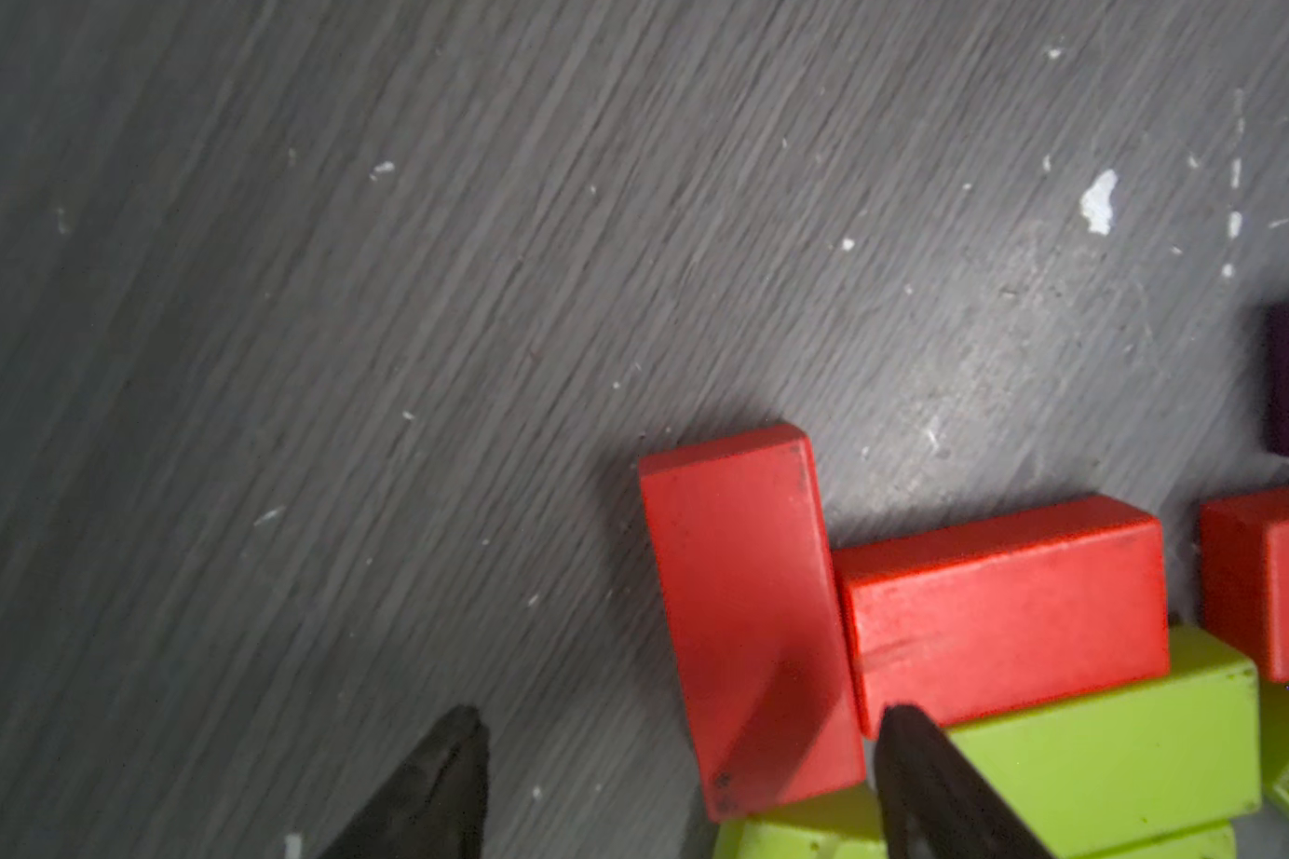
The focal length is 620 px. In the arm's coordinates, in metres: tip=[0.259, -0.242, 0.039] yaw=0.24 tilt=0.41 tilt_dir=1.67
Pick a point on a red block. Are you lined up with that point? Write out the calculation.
Red block: at (750, 611)
Going straight down, the gripper lands at: (666, 667)
Offset right in the image ≈ 0.013 m
Offset up in the image ≈ 0.015 m
Image right, in the arm's axes = (cos(yaw), sin(yaw)) = (cos(0.24), sin(0.24)) = (0.971, 0.238)
Image up, in the arm's axes = (-sin(yaw), cos(yaw)) = (-0.238, 0.971)
Move = offset right × image right + offset up × image up = 0.013 × (0.971, 0.238) + 0.015 × (-0.238, 0.971) = (0.009, 0.018) m
Target = tip + move = (0.259, -0.242) + (0.009, 0.018) = (0.268, -0.224) m
Length of the move = √(0.009² + 0.018²) = 0.02012 m
Lined up (within 0.02 m)? 0.02012 ≥ 0.02, so no
